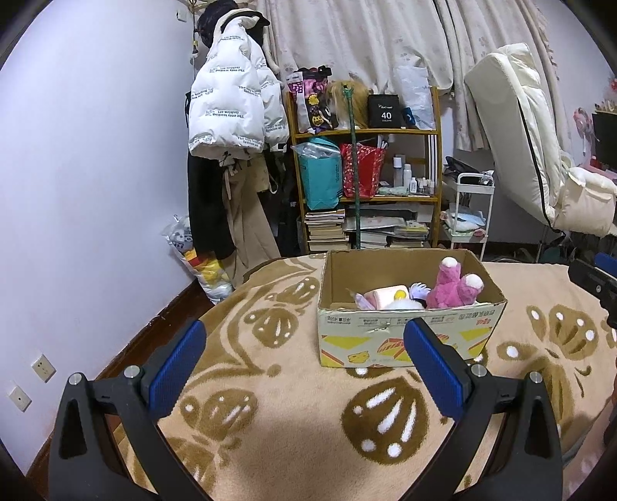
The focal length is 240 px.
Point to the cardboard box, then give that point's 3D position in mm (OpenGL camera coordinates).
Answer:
(371, 335), at (78, -98, -258)

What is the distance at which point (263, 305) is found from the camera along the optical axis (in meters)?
0.472

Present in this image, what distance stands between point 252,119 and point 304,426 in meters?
0.867

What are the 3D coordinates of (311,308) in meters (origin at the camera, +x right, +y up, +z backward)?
(0.013, -0.107, -0.440)

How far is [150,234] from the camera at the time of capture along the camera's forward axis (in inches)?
37.37

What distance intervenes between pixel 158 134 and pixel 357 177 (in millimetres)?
996

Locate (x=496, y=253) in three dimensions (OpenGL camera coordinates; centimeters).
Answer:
(130.3, -1.1, -122.8)

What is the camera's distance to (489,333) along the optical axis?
239mm

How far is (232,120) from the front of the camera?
694mm

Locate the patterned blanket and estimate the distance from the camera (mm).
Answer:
(270, 416), 246 mm

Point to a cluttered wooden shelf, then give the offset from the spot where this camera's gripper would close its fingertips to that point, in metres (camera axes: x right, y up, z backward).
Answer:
[366, 185], offset (0.290, 0.343, -0.928)

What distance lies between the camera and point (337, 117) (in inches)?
40.08

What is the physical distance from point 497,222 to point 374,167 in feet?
3.189

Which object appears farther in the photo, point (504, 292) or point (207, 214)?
point (207, 214)

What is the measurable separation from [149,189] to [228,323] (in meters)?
0.871

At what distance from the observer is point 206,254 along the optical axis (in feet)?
3.462

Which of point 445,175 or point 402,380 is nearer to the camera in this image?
point 402,380

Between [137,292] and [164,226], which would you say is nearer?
[137,292]

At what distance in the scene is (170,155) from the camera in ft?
3.305

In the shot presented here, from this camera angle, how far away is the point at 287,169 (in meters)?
1.240
